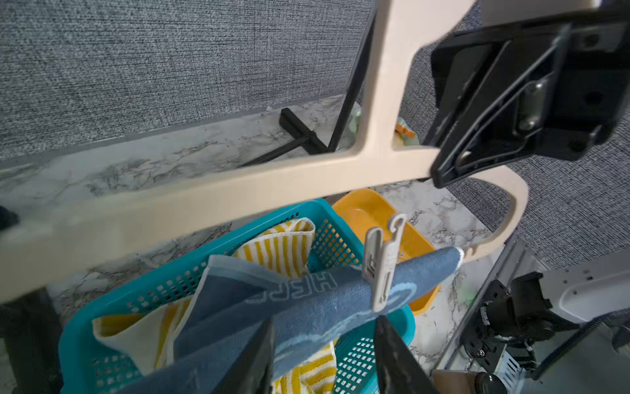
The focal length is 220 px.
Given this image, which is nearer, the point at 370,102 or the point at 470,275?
the point at 370,102

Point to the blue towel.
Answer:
[306, 306]

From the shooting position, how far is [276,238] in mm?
334

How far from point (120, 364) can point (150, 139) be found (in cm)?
39.7

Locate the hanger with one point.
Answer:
(204, 197)

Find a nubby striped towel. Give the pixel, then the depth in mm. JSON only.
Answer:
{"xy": [272, 246], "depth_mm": 335}

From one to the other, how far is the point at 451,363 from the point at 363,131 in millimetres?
491

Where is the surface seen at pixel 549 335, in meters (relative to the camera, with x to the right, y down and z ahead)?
(0.372, 0.206, 0.358)

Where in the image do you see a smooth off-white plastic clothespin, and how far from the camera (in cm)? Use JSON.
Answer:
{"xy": [380, 269], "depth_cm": 13.5}

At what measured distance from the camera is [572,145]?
0.126m

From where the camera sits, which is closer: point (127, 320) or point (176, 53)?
point (127, 320)

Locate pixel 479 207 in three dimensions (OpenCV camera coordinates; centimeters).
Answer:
(49.2, 2.1, 68.8)

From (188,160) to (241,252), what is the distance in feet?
0.929

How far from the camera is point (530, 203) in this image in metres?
0.600

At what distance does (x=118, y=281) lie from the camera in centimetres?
32.8

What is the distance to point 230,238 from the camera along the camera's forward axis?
12.00 inches

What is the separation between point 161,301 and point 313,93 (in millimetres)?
686

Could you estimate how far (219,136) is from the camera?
0.535 metres

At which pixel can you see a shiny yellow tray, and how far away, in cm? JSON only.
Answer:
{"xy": [361, 212], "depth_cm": 52.6}

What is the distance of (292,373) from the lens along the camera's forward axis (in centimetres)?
27.5

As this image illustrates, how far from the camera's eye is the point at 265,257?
331mm
